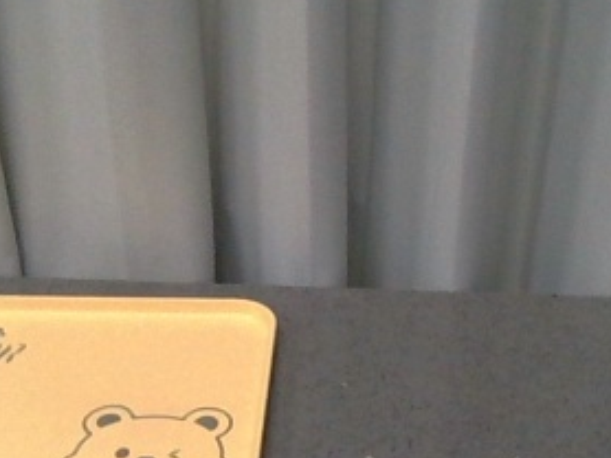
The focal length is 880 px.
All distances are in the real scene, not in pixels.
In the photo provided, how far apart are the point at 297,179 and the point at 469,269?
0.532ft

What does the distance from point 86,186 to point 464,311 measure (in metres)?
0.31

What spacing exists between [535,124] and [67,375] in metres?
0.41

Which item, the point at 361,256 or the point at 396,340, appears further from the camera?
the point at 361,256

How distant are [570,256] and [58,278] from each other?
1.403 ft

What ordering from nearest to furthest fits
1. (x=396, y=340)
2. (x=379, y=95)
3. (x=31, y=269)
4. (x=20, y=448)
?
(x=20, y=448), (x=396, y=340), (x=379, y=95), (x=31, y=269)

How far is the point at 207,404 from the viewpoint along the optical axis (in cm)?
57.2

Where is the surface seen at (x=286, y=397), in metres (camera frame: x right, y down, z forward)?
(-0.012, 0.114, 0.585)

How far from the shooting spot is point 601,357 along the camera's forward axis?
0.63m

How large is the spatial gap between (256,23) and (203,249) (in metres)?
0.19

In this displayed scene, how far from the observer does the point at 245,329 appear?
66.2 centimetres

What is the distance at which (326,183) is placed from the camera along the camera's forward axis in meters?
0.69

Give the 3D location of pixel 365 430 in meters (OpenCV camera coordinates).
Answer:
(0.039, 0.129, 0.551)

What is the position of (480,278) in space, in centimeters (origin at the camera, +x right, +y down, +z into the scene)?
(14.8, 4.3, 74.2)

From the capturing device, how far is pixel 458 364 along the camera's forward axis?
2.038 ft

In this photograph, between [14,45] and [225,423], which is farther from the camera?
[14,45]

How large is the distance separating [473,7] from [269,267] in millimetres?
262

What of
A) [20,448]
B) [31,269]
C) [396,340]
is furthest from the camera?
[31,269]

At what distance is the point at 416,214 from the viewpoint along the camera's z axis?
2.349 feet

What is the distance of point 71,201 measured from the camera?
0.71 meters

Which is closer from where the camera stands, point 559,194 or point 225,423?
point 225,423

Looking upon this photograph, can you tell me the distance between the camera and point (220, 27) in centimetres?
66.4

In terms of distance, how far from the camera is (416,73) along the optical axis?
672 mm
